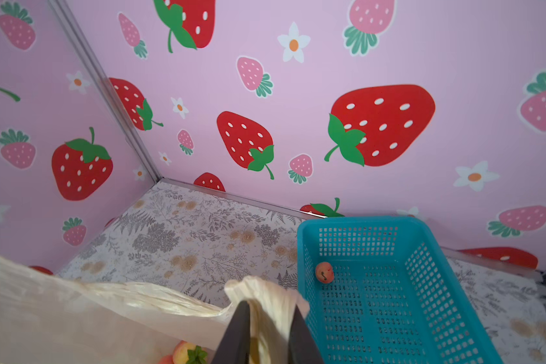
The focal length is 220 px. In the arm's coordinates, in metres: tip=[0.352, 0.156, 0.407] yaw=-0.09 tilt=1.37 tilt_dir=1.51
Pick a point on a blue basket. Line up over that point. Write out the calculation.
Blue basket: at (398, 333)
Going straight down, the gripper lands at: (264, 313)
Gap right in the image: about 0.200 m
Gap up in the image: about 0.117 m, after correcting for the viewing angle (in raw pixels, the point is below the landing spot)
Image right, in the arm's axes = (cos(yaw), sin(yaw)) = (cos(-0.09), sin(-0.09)) = (0.996, -0.090)
Image up, in the arm's axes = (-sin(yaw), cos(yaw)) = (0.090, 0.996)
Move = gap right * image right + gap up * image up = 0.200 * (0.996, -0.090) + 0.117 * (0.090, 0.996) = (0.210, 0.099) m
Target = tip + move = (0.352, 0.156) + (0.210, 0.099) = (0.562, 0.255) m
Length of the move = sqrt(0.210^2 + 0.099^2) = 0.232 m
Lined up already (within 0.02 m)? 0.232 >= 0.02, so no
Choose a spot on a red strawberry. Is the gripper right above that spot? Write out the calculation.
Red strawberry: at (390, 112)
Going straight down, the gripper lands at: (264, 313)
Gap right in the image: about 0.229 m
Gap up in the image: about 0.364 m
Image right, in the arm's axes = (cos(yaw), sin(yaw)) = (cos(-0.09), sin(-0.09)) = (0.996, -0.090)
Image up, in the arm's axes = (-sin(yaw), cos(yaw)) = (0.090, 0.996)
Move = gap right * image right + gap up * image up = 0.229 * (0.996, -0.090) + 0.364 * (0.090, 0.996) = (0.261, 0.342) m
Target = tip + move = (0.352, 0.156) + (0.261, 0.342) = (0.613, 0.498) m
Length of the move = sqrt(0.261^2 + 0.342^2) = 0.430 m
Lined up (within 0.02 m)? 0.430 >= 0.02, so no
